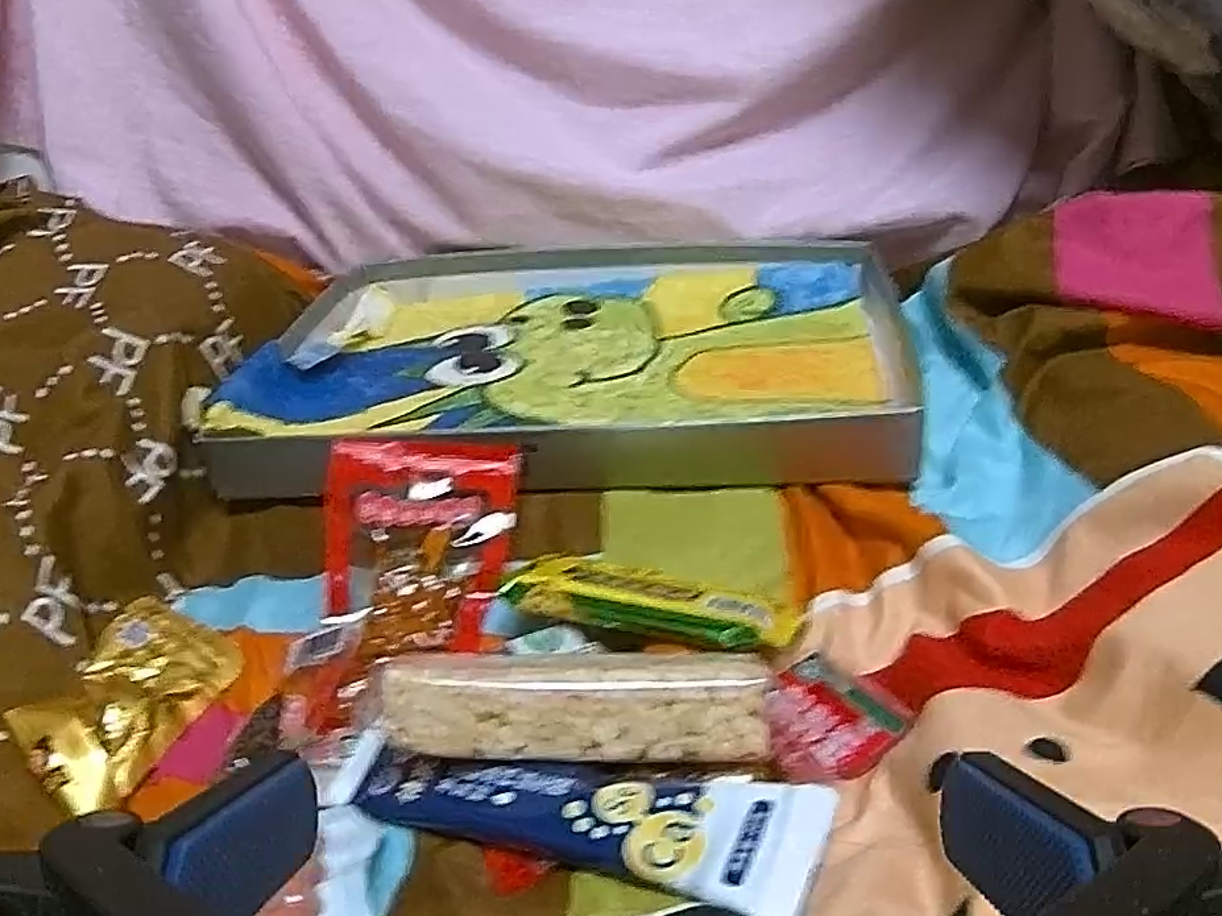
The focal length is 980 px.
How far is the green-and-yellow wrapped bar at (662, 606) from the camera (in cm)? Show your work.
Actual span ≈ 10.6 cm
Edge pixels: (515, 576), (795, 634)
Apparent span = sqrt((795 - 515)^2 + (634 - 576)^2) = 286 px
Distance = focal length * actual span / apparent span = 980 * 10.6 / 286 = 36.3 cm
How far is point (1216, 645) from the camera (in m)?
0.267
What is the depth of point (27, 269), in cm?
47.1
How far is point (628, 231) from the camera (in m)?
0.617
